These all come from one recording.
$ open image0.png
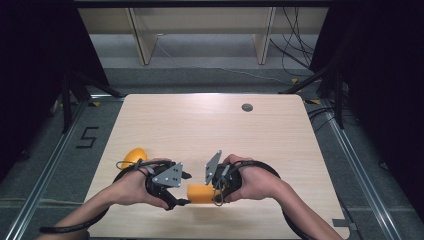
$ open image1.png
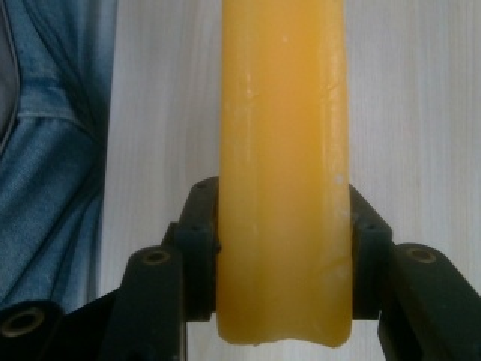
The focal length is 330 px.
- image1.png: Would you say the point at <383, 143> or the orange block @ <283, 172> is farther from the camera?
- The point at <383, 143>.
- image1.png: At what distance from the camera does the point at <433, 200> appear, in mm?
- Approx. 196 mm.
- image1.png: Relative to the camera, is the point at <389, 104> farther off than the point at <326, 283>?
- Yes.
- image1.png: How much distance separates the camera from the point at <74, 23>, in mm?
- Approx. 201 mm.
